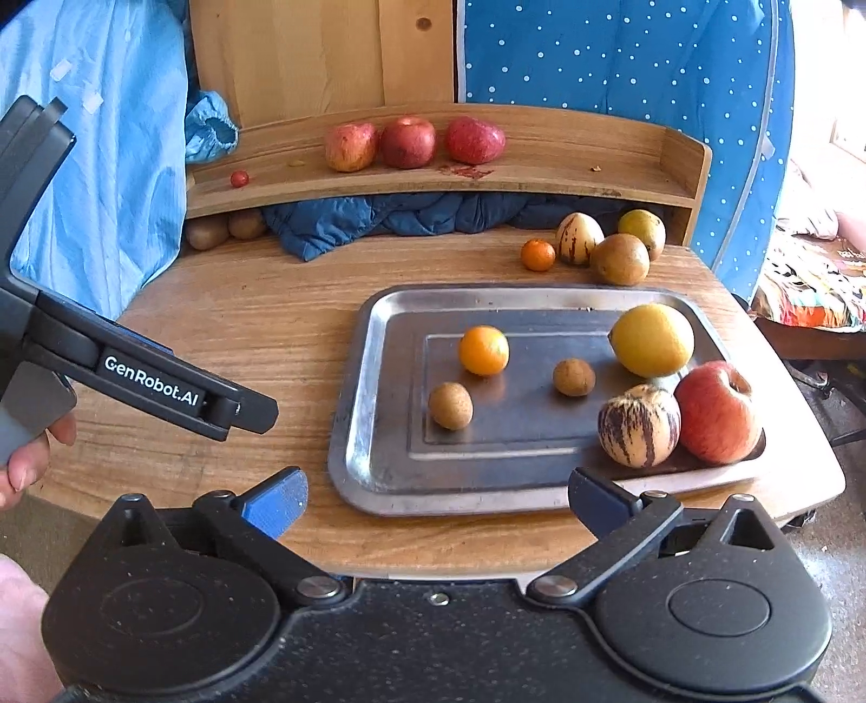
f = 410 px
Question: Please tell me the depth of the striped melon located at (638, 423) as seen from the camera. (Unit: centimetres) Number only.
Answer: 19.8

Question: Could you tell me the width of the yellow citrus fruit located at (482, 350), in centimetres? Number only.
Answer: 3.5

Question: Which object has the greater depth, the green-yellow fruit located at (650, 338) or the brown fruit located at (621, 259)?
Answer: brown fruit

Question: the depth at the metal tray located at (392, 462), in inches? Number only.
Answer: 9.4

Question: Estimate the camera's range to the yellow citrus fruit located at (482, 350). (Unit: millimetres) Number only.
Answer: 273

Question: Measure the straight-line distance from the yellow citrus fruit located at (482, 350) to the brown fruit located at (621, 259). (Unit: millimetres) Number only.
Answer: 171

